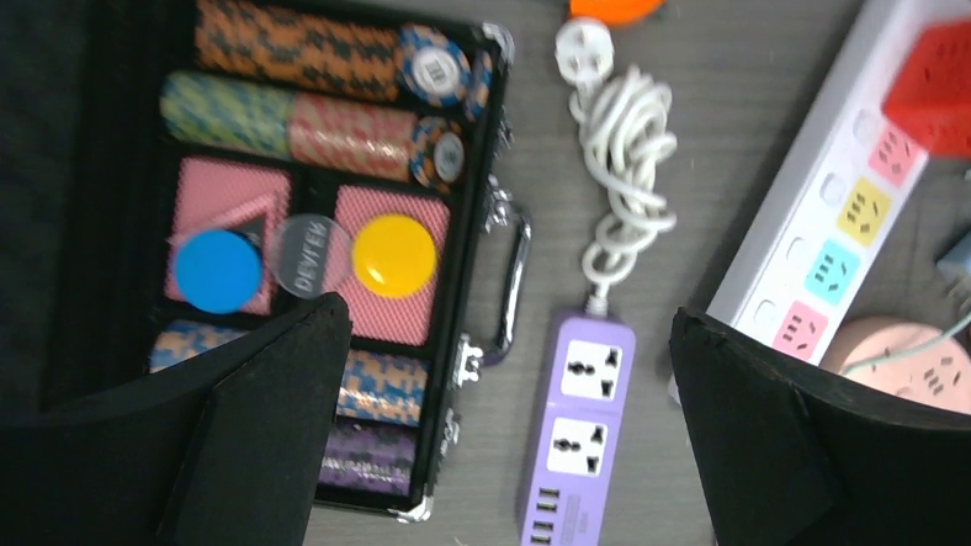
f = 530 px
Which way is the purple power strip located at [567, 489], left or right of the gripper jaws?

right

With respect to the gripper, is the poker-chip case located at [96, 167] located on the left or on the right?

left

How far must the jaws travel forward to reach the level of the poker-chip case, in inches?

approx. 5.7 in

